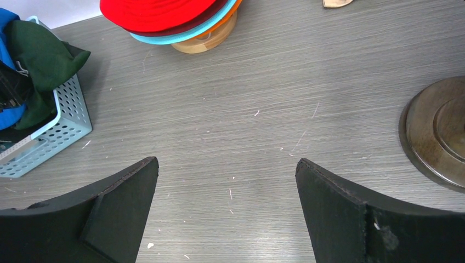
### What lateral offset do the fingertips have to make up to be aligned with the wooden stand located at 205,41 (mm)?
39 millimeters to the left

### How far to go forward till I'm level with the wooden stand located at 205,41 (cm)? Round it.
33 centimeters

